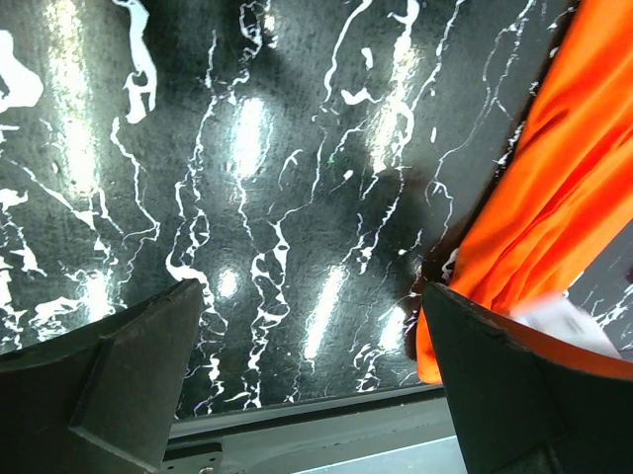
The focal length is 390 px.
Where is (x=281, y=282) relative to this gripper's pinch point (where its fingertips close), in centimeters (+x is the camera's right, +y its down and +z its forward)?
(-2.5, 1.1, 13.2)

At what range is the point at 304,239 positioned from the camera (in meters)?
0.26

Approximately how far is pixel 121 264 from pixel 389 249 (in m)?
0.18

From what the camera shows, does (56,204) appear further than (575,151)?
No

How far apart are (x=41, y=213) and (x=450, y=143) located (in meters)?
0.24

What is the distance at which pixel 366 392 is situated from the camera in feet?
1.40

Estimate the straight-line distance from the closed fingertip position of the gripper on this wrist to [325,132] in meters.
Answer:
0.11

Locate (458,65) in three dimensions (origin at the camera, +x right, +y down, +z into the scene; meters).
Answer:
(0.080, -0.100, 0.218)

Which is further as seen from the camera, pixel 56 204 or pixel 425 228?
pixel 425 228

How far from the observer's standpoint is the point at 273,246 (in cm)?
25.8

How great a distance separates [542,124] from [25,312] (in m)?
0.35

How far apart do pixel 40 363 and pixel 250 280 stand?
0.667 feet

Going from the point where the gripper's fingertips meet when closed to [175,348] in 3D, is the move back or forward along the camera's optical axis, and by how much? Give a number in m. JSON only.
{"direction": "back", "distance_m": 0.027}

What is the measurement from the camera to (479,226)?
0.965 ft

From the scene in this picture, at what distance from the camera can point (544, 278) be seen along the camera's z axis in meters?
0.35

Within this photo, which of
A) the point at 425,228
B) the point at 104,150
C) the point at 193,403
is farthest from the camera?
the point at 193,403

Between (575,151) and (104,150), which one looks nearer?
(104,150)

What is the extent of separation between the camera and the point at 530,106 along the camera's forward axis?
252 mm

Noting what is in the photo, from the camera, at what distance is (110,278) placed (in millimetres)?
234

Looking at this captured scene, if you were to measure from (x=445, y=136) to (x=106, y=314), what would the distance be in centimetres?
24.8

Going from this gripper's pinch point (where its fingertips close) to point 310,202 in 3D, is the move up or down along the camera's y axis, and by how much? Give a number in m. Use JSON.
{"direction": "up", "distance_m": 0.043}

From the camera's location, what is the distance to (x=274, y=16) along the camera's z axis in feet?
0.57

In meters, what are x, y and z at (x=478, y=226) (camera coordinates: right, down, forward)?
(0.123, -0.011, 0.295)

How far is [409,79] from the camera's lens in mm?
214

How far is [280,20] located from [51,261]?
0.587 feet

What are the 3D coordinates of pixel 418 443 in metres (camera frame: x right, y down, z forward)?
(0.148, 0.299, 0.562)

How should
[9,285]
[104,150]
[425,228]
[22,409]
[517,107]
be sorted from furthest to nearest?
[425,228] > [517,107] > [9,285] > [104,150] > [22,409]
